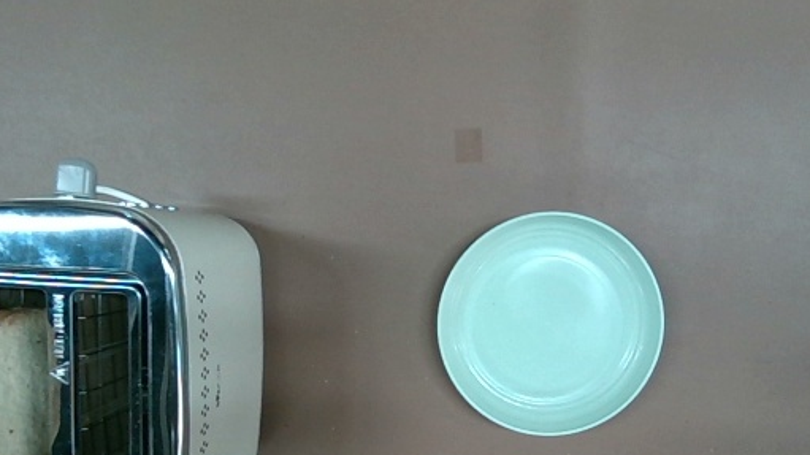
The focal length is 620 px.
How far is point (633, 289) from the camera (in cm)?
54.2
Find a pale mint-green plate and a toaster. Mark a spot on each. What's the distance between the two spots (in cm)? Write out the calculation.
Pale mint-green plate: pixel (550, 317), depth ≈ 55.4 cm
Toaster: pixel (146, 289), depth ≈ 37.8 cm
Difference in the image plane ≈ 27.9 cm
Depth difference = 55.4 - 37.8 = 17.6 cm
Straight-line distance = sqrt(difference in the image plane^2 + depth difference^2) = sqrt(27.9^2 + 17.6^2) = 33.0 cm
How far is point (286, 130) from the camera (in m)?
0.55
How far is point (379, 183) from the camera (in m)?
0.55
